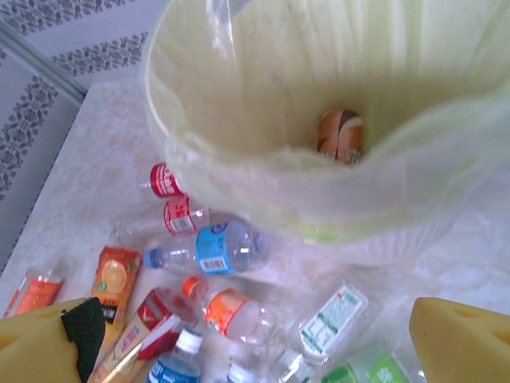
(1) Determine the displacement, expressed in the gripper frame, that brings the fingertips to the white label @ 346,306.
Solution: 97 millimetres right, 178 millimetres down and 177 millimetres forward
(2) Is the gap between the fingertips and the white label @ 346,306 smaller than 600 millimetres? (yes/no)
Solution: yes
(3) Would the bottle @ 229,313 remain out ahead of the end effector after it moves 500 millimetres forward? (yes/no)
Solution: no
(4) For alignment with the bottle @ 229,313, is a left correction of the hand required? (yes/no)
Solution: yes
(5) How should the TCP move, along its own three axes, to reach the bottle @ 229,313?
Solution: 31 millimetres left, 223 millimetres down and 212 millimetres forward
